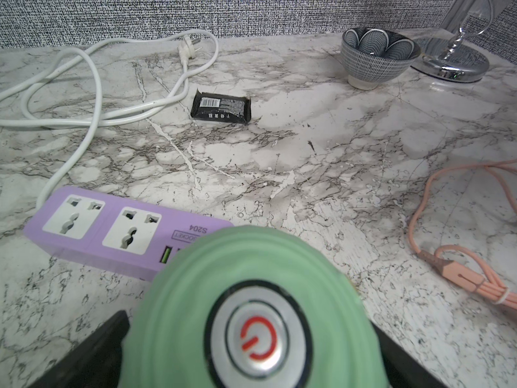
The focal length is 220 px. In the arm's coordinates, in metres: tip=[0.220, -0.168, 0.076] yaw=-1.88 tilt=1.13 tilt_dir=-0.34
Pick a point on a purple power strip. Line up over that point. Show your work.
Purple power strip: pixel (104, 228)
Where the gripper would land: (233, 320)
Offset right in the picture ≈ -0.093 m
Offset up in the picture ≈ 0.063 m
Picture right, in the arm's axes = (cos(yaw), sin(yaw)) = (cos(-1.88), sin(-1.88)) = (-0.304, -0.953)
Picture up, in the arm's axes = (-sin(yaw), cos(yaw)) = (0.953, -0.304)
Move = offset right * picture right + offset up * picture up = -0.093 * (-0.304, -0.953) + 0.063 * (0.953, -0.304) = (0.088, 0.069) m
Target = tip + move = (0.220, -0.168) + (0.088, 0.069) = (0.308, -0.099) m
Distance to move = sqrt(0.088^2 + 0.069^2) = 0.112 m
Lined up before moving (within 0.02 m)? 0.112 >= 0.02, so no
